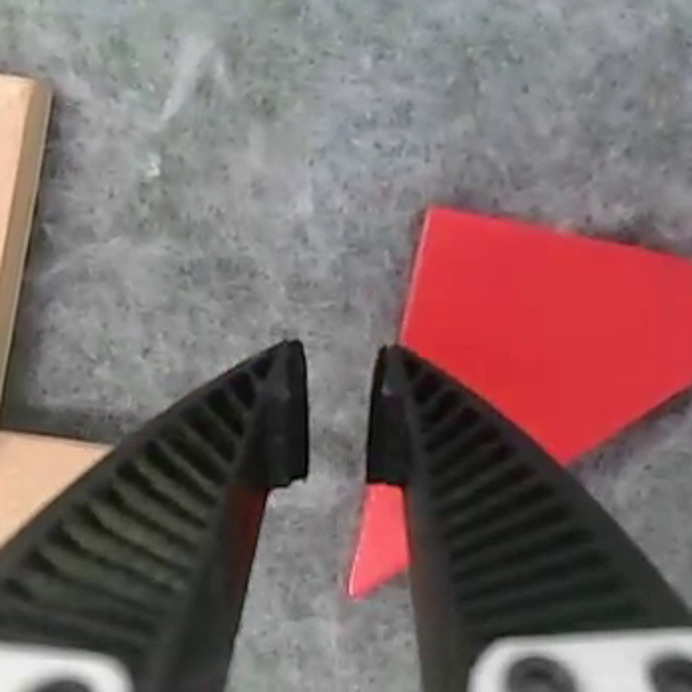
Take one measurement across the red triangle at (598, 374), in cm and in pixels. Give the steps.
True span ≈ 3.6 cm
Opposite edges: (582, 452), (625, 244)
Span in the image = √((625 - 582)² + (452 - 244)²) = 212 px
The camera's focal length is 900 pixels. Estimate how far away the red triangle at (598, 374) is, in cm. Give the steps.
Distance from the camera = focal length · true span / span in the image = 900 · 3.6 / 212 = 15.3 cm
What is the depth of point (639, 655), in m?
0.074
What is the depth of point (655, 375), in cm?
15.1
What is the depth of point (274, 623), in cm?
15.9
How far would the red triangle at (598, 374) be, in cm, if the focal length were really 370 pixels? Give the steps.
Distance from the camera = focal length · true span / span in the image = 370 · 3.6 / 212 = 6.3 cm
